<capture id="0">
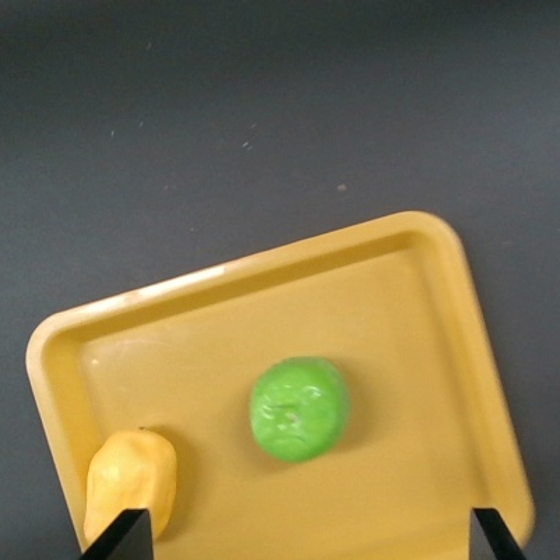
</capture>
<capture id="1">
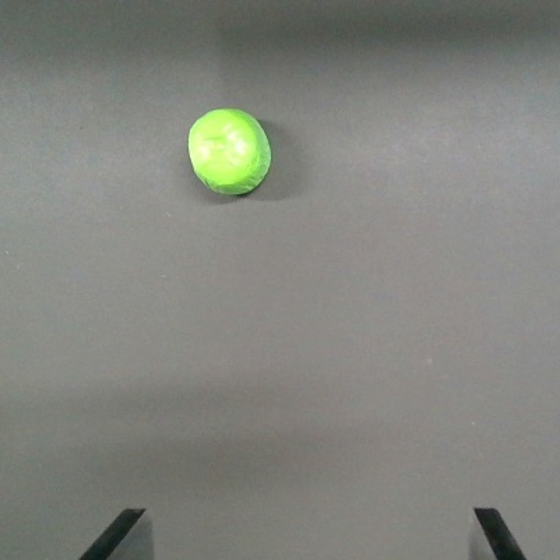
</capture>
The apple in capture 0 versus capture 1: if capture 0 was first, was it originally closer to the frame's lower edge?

yes

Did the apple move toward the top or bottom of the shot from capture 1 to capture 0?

bottom

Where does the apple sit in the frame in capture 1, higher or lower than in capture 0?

higher

